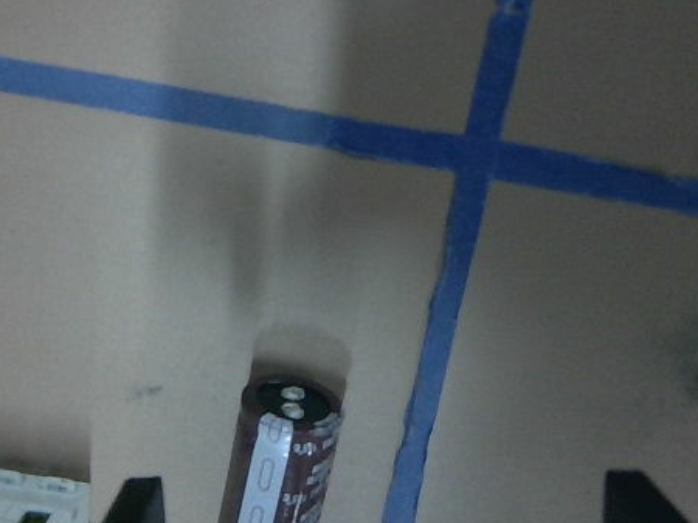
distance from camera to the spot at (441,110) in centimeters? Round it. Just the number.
20

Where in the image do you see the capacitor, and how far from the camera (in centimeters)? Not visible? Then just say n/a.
(283,480), 20 centimetres

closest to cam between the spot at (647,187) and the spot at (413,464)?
spot at (647,187)

